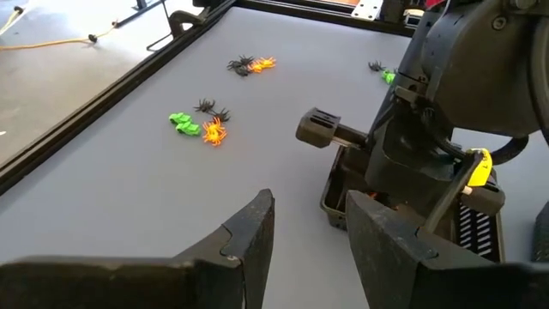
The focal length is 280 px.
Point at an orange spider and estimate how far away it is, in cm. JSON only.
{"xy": [216, 133], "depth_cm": 38.5}
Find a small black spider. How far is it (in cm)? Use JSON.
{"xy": [374, 65], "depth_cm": 50.2}
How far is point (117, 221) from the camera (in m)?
0.301
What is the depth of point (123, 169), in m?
0.350
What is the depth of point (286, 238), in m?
0.290
